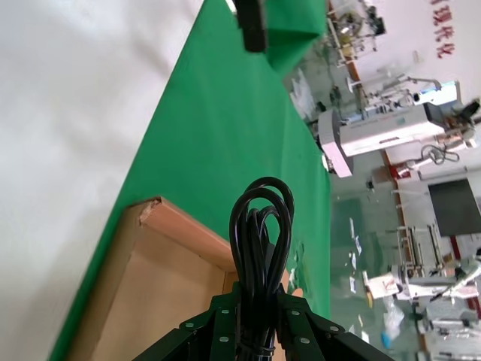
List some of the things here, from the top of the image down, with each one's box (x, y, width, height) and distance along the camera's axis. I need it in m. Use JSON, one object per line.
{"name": "white robot machine", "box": [318, 102, 163, 75], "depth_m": 2.877}
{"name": "black monitor", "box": [428, 179, 53, 57], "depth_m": 5.537}
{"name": "open cardboard box", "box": [68, 198, 169, 163], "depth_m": 0.308}
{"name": "white plastic bag", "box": [383, 296, 21, 45], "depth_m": 4.236}

